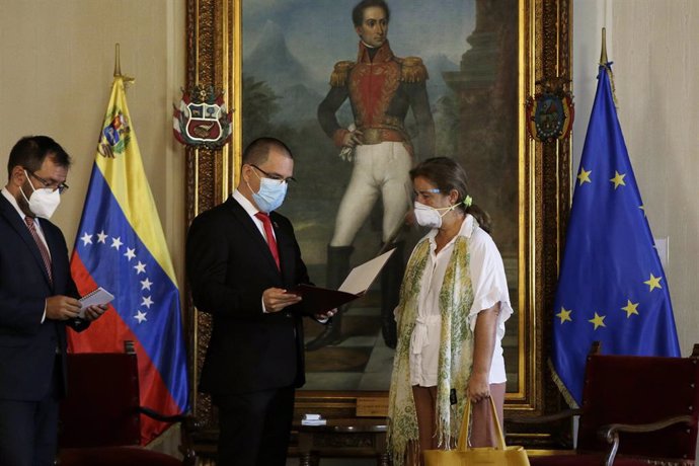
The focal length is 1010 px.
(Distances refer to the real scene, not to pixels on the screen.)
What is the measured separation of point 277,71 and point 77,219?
158 centimetres

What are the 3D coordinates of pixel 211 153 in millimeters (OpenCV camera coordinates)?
(-871, -501, 6340)

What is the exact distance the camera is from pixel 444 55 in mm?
6355

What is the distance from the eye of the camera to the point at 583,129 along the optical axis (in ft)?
20.8

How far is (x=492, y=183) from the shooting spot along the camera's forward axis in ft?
20.7

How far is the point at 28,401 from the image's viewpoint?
14.0ft

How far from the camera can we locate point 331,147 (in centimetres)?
635

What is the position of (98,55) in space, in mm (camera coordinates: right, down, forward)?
(-1614, -1144, 6477)

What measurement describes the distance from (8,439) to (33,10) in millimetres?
3280

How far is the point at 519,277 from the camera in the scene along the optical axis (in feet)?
20.5

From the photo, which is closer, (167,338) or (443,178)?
(443,178)

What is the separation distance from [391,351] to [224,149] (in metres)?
1.65

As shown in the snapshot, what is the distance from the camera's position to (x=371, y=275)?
4.55 metres

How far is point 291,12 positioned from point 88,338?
2.40 m

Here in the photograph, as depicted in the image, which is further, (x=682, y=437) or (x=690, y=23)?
(x=690, y=23)

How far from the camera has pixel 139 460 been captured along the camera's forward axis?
515cm

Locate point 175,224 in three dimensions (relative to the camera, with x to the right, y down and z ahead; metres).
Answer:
(-1.11, -0.06, 6.44)

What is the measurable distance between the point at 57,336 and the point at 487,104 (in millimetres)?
3114

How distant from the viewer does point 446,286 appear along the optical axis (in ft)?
15.3

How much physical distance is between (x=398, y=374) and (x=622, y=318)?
167cm

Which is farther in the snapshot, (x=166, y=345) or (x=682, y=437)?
(x=166, y=345)
